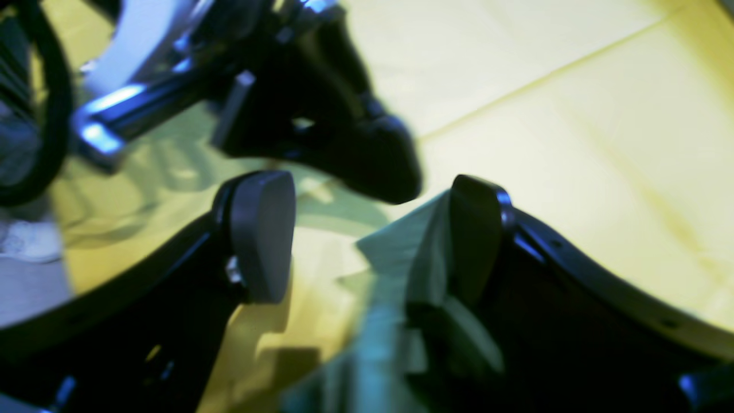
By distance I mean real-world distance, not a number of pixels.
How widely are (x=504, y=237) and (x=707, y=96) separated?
40.8cm

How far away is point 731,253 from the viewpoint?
25.5 centimetres

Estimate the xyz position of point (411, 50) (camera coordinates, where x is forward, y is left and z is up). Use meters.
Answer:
(0.284, -0.039, 0.141)

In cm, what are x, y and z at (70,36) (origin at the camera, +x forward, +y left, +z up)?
(24.3, 23.5, 13.5)

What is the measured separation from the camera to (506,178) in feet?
0.82

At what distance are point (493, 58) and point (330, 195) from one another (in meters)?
0.20

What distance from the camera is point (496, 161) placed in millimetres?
255

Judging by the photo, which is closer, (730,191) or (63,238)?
(63,238)

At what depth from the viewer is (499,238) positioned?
0.08 m

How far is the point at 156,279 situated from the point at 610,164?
1.076ft

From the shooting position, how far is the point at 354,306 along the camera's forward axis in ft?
0.67

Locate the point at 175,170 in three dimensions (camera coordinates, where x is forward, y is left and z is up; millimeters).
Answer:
(222, 137, 26)

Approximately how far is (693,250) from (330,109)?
1.029ft

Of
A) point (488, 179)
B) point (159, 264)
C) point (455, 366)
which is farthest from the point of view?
point (488, 179)

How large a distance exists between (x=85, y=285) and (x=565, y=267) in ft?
0.83

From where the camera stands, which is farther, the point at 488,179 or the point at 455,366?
the point at 488,179

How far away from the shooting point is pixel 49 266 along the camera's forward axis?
0.98 m

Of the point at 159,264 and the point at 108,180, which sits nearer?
the point at 159,264

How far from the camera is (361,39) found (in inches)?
11.10

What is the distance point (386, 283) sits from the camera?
0.21 m

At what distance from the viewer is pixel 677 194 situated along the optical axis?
26.7cm

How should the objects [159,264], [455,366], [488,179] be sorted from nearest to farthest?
[159,264], [455,366], [488,179]

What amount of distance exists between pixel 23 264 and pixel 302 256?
130.1cm
